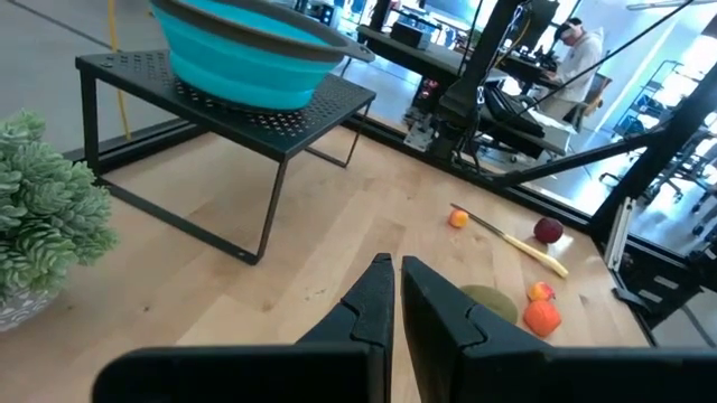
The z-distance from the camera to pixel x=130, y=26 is 349.5 cm.
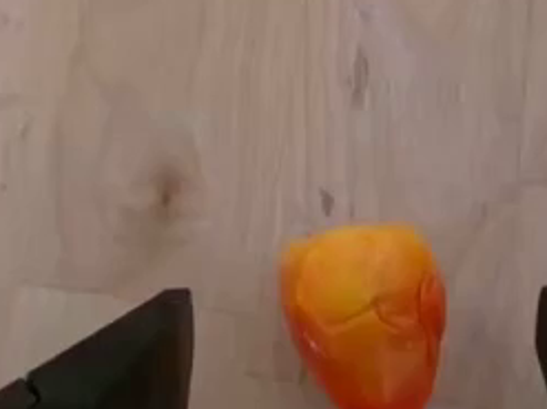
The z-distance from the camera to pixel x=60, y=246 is 13.9 cm.
